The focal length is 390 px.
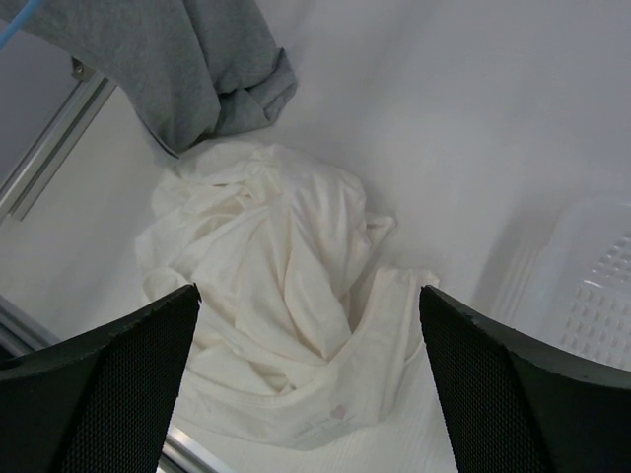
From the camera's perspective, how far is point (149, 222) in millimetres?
527

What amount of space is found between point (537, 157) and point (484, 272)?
5.71 inches

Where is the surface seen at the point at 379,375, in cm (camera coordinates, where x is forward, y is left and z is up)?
(36.3, -6.0, -12.8)

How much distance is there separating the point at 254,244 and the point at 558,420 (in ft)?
1.148

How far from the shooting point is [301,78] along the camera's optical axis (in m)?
0.544

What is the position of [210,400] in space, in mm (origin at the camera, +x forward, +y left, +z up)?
(374, 102, -157)

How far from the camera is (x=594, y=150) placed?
40.7 cm

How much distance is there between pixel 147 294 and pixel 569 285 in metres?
0.427

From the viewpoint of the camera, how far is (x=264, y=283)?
1.246ft

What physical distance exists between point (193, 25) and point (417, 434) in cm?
47.6

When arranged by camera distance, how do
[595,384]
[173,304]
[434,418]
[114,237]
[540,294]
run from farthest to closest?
[114,237] > [434,418] > [540,294] > [173,304] > [595,384]

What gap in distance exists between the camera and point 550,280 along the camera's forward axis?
0.926ft

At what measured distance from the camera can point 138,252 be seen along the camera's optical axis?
483mm

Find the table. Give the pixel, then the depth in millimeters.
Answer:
[424, 128], 467 millimeters

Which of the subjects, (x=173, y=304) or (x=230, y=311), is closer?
(x=173, y=304)

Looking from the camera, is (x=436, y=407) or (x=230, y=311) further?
(x=230, y=311)

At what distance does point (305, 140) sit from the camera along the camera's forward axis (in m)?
0.506

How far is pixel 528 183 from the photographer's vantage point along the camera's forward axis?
41.2cm
